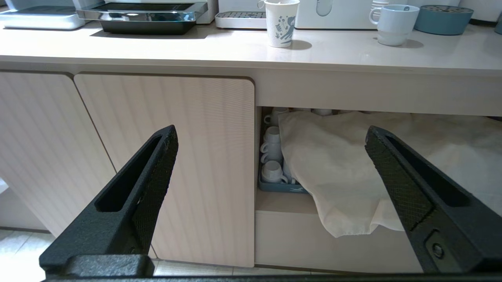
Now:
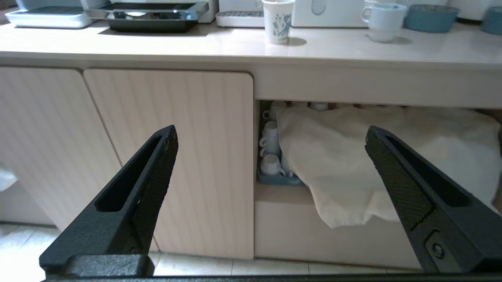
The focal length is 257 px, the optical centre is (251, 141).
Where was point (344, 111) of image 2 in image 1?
[348, 116]
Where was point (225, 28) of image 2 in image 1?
[225, 30]
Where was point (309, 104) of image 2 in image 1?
[312, 109]
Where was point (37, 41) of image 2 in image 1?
[26, 43]
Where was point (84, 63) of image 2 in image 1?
[75, 67]
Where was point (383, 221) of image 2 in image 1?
[389, 231]
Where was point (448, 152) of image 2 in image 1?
[459, 161]
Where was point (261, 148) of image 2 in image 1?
[262, 154]
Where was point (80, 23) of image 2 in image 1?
[72, 24]
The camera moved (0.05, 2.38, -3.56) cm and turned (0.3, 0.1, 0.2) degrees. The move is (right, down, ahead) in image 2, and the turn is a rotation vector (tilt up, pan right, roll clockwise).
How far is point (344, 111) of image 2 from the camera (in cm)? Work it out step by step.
Match in image 1: (348, 116)
Lens distortion: small
Corrected for the turn = (348, 116) rotated by (-0.3, -0.1, -0.2) degrees = (347, 117)
Parallax in y = 117 − 111 = 6 px, too small to triangulate
Depth ≈ 89.3 cm
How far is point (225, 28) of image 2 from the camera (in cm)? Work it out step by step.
Match in image 1: (225, 30)
Lens distortion: small
Corrected for the turn = (225, 30) rotated by (-0.3, -0.1, -0.2) degrees = (224, 32)
Parallax in y = 32 − 28 = 4 px, too small to triangulate
Depth ≈ 72.2 cm
